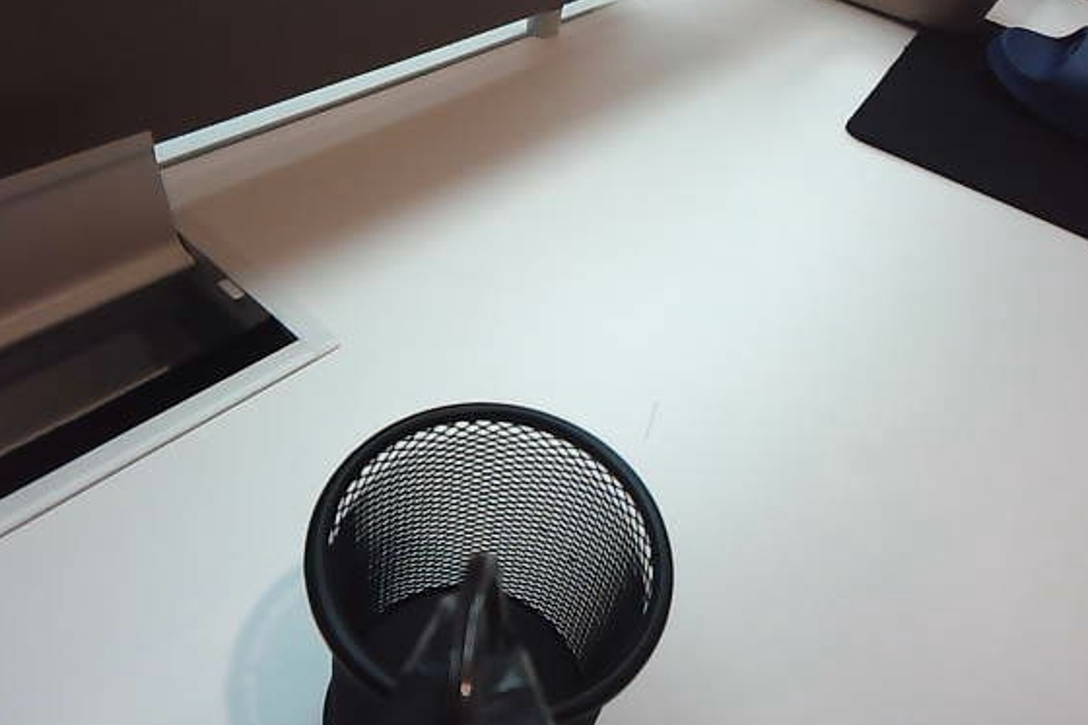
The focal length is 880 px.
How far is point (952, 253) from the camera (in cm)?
51.8
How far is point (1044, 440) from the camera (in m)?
0.417
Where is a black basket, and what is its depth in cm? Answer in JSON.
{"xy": [455, 483], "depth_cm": 25.8}
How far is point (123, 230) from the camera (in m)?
0.399
